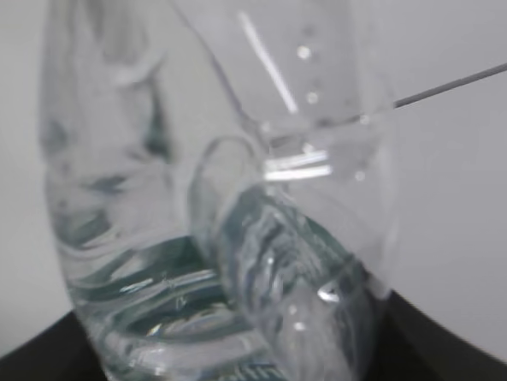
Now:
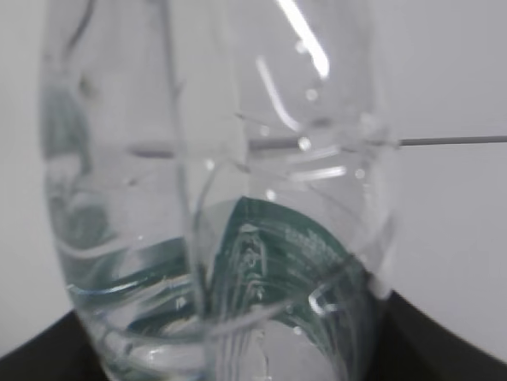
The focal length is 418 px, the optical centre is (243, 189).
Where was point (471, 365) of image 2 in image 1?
on the gripper
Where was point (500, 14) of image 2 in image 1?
out of view
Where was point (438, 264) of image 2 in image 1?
[497, 208]
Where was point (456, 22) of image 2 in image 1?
out of view
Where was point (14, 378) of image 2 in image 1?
on the gripper
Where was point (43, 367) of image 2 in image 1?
on the gripper
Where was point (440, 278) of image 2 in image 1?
[505, 223]
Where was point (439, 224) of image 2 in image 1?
[487, 167]
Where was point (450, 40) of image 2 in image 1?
out of view
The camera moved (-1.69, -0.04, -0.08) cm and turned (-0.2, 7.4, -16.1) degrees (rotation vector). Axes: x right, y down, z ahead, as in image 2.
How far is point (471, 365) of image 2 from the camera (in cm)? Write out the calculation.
Match in image 1: it moves with the camera, so can't triangulate
Depth ~ 6.8 cm
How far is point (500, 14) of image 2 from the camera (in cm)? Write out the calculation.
Match in image 1: out of view, so can't triangulate
Depth ~ 29.3 cm
